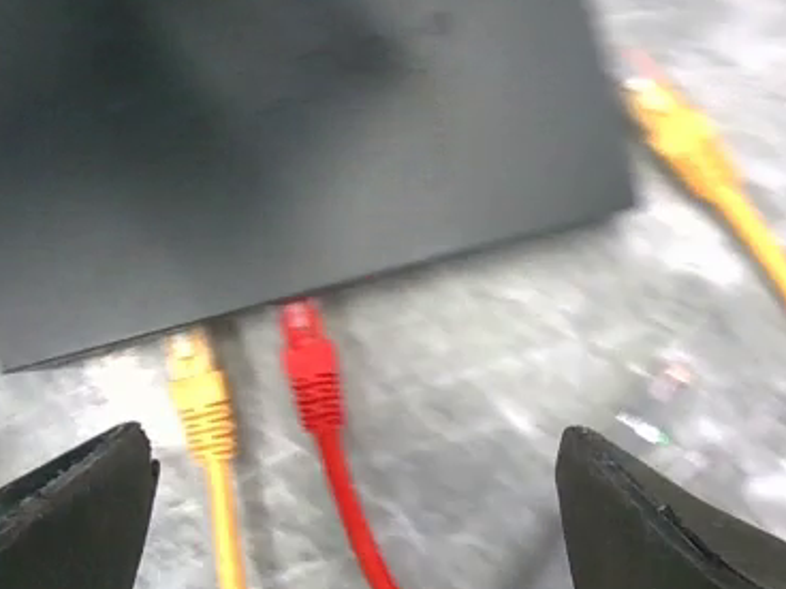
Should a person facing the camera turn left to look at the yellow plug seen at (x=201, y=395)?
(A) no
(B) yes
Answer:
A
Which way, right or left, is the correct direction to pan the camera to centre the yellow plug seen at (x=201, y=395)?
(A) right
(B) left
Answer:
B
